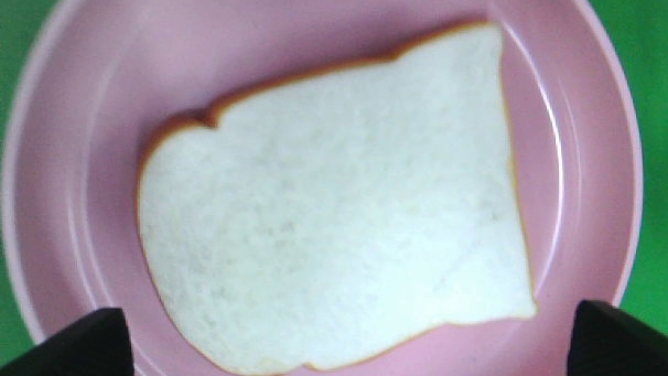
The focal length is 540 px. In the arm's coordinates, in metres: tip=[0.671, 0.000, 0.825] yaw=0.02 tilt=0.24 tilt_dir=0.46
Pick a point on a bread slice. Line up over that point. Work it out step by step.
Bread slice: at (334, 223)
Going straight down, the gripper lands at: (303, 240)
Error right in the picture ≈ 0.010 m
Error up in the picture ≈ 0.006 m
Picture right, in the arm's axes = (cos(yaw), sin(yaw)) = (cos(0.02), sin(0.02)) = (1.000, 0.020)
Picture up, in the arm's axes = (-sin(yaw), cos(yaw)) = (-0.020, 1.000)
Move = error right * picture right + error up * picture up = 0.010 * (1.000, 0.020) + 0.006 * (-0.020, 1.000) = (0.010, 0.006) m
New position = tip + move = (0.671, 0.000) + (0.010, 0.006) = (0.681, 0.006) m
Length of the move = sqrt(0.010^2 + 0.006^2) = 0.012 m
Already lined up (within 0.02 m)? 0.012 < 0.02, so yes
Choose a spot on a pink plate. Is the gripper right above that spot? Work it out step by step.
Pink plate: at (146, 41)
Going straight down, the gripper lands at: (303, 240)
Error right in the picture ≈ -0.048 m
Error up in the picture ≈ 0.065 m
Picture right, in the arm's axes = (cos(yaw), sin(yaw)) = (cos(0.02), sin(0.02)) = (1.000, 0.020)
Picture up, in the arm's axes = (-sin(yaw), cos(yaw)) = (-0.020, 1.000)
Move = error right * picture right + error up * picture up = -0.048 * (1.000, 0.020) + 0.065 * (-0.020, 1.000) = (-0.049, 0.064) m
New position = tip + move = (0.671, 0.000) + (-0.049, 0.064) = (0.622, 0.064) m
Length of the move = sqrt((-0.049)^2 + 0.064^2) = 0.081 m
Lined up (within 0.02 m)? 0.081 >= 0.02, so no
